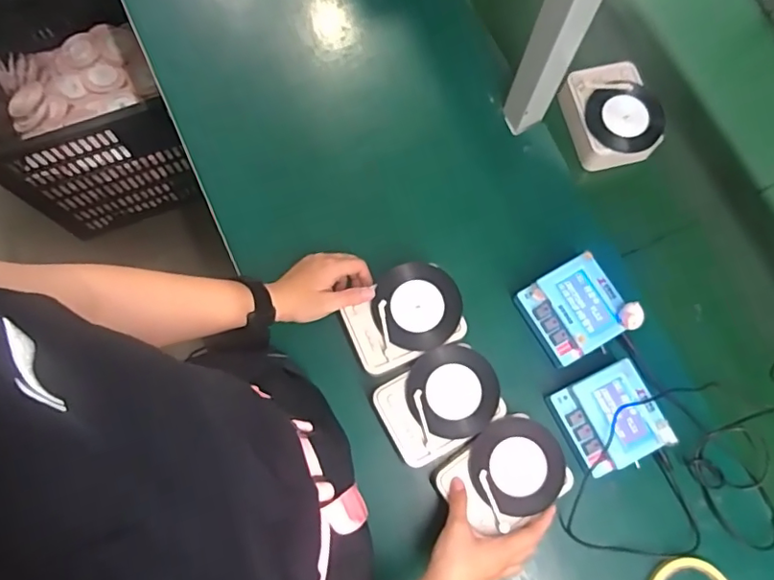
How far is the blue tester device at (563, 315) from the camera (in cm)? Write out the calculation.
Edges: (535, 334), (612, 283)
Actual size ≈ 10.8 cm
Size in pixels = √((612 - 535)² + (334 - 283)²) = 92 px
Focal length ≈ 530 px
Distance from the camera = focal length · actual size / size in pixels = 530 · 10.8 / 92 = 62.2 cm
